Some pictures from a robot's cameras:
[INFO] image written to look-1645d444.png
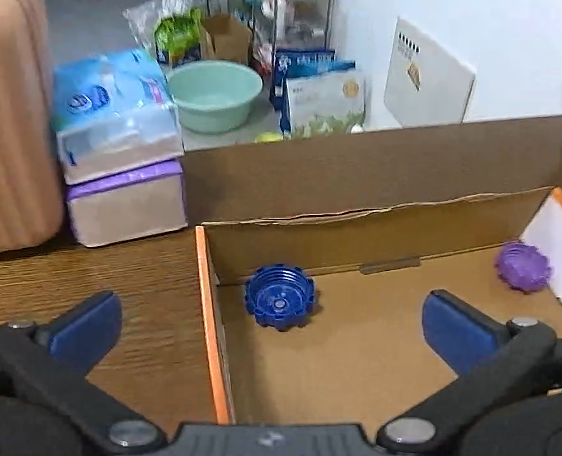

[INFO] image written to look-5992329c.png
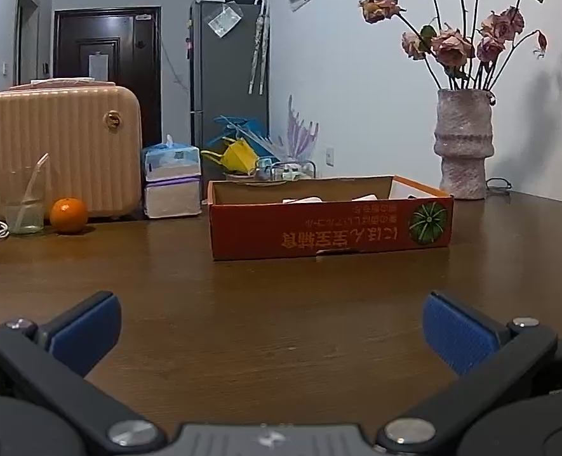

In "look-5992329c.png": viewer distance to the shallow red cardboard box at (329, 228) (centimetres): 59.1
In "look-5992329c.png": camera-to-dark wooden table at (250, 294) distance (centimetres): 47.9
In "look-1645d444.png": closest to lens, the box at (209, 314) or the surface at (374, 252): box at (209, 314)
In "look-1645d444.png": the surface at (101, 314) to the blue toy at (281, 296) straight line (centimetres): 23.6
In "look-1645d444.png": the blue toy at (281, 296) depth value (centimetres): 35.6
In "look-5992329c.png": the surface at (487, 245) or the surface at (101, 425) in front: surface at (101, 425)
